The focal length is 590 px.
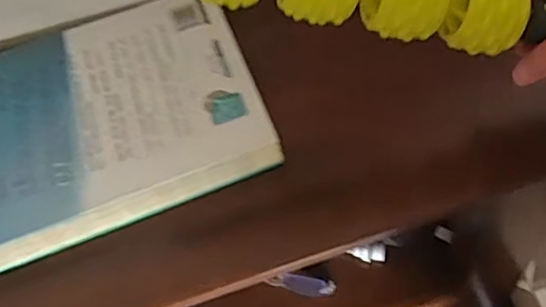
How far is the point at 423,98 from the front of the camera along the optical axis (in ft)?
1.52

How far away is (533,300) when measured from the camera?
0.77 m

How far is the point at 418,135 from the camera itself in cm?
47.1

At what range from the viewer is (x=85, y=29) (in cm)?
46.6

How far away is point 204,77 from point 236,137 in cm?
6.0

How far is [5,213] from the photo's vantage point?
0.39 metres

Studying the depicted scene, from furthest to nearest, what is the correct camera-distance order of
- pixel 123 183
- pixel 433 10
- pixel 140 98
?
pixel 140 98 > pixel 123 183 > pixel 433 10

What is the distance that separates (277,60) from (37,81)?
0.18 meters

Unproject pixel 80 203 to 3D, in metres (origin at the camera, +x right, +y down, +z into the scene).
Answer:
(-0.119, 0.030, 0.387)

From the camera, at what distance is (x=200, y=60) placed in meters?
0.44

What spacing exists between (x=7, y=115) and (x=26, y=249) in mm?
103

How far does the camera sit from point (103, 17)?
46.3 centimetres

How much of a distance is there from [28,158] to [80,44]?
10.1 centimetres

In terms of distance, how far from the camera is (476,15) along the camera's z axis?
0.974 feet

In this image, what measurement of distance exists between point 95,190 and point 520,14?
0.28 meters

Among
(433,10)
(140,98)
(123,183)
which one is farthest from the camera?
(140,98)

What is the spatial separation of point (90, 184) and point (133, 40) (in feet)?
0.40

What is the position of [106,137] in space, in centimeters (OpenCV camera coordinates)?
(-11.1, -1.2, 41.2)

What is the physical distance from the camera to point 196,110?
413mm

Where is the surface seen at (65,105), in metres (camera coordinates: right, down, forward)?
(-0.145, -0.035, 0.432)

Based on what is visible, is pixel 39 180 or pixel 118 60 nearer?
pixel 39 180

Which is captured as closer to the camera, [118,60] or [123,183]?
[123,183]
